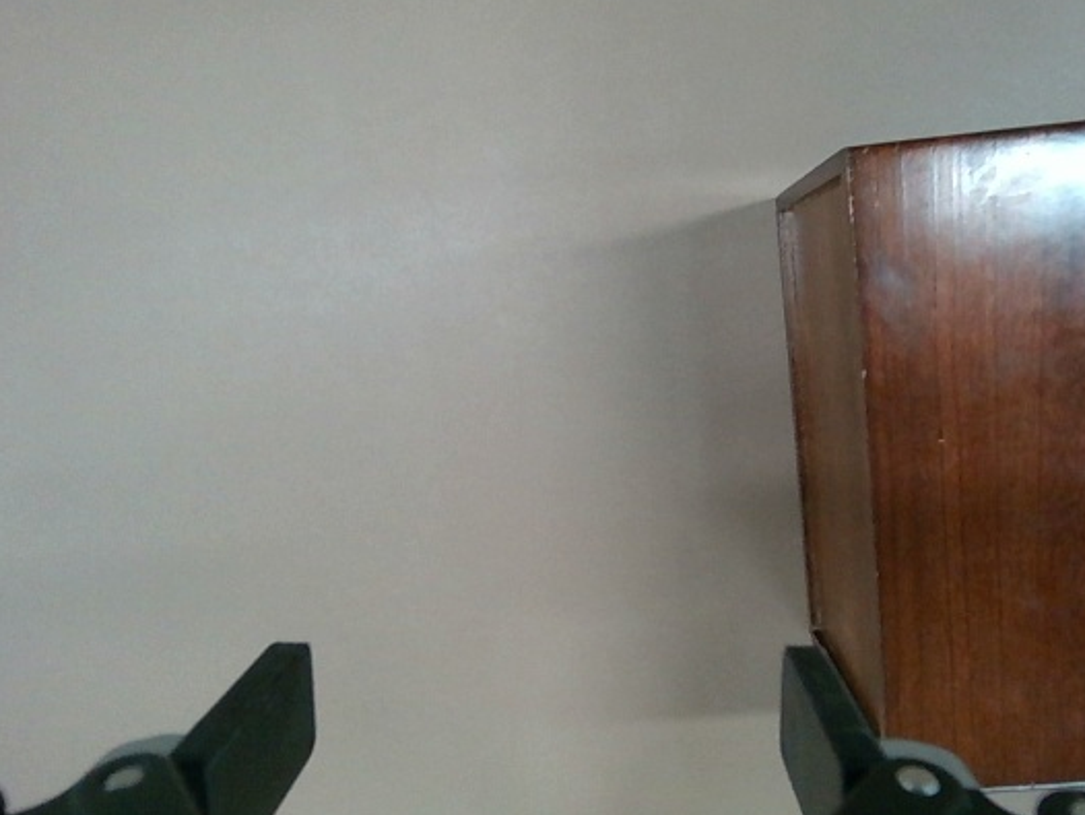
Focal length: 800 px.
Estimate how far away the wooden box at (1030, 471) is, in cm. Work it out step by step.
Physical size ~ 33.4 cm
Edges: (1011, 131), (1048, 778)
Size in the image = sqrt((1048 - 1011)**2 + (778 - 131)**2) = 648 px
Distance from the camera = focal length * physical size / size in the image = 800 * 33.4 / 648 = 41.2 cm
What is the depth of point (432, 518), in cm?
64.1
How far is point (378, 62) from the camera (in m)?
0.606
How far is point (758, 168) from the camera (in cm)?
59.9
